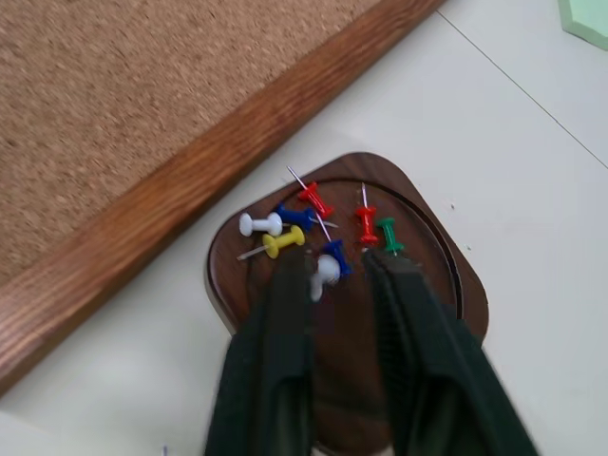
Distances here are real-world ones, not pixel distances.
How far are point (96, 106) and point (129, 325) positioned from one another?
7.3 centimetres

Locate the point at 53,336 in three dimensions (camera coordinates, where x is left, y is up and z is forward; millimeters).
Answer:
(66, -29, 99)

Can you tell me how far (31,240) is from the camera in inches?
4.19

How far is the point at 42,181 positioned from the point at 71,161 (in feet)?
0.034

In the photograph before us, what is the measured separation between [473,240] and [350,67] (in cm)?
9.9

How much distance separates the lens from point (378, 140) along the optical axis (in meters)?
0.177

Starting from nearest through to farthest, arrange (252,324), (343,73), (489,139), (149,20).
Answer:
(252,324), (149,20), (343,73), (489,139)

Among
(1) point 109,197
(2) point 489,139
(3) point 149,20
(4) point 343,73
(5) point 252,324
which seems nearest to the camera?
(5) point 252,324

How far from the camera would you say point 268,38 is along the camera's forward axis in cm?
15.7

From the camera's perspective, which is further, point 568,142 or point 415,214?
point 568,142

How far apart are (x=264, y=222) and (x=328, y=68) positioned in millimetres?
77

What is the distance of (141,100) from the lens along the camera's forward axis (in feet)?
0.425

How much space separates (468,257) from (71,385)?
163 millimetres

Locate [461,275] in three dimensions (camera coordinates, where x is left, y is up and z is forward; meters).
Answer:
(-0.068, -0.020, 0.158)

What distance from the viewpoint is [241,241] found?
130mm

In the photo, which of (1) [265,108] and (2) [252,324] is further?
(1) [265,108]

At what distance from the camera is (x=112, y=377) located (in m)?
0.111

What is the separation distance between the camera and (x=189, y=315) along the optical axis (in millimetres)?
125

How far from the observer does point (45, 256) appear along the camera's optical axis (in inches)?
4.15

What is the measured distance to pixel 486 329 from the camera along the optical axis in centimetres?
15.3

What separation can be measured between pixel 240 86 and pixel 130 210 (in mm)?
65

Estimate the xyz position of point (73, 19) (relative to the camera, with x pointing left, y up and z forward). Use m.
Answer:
(0.080, 0.074, 0.130)
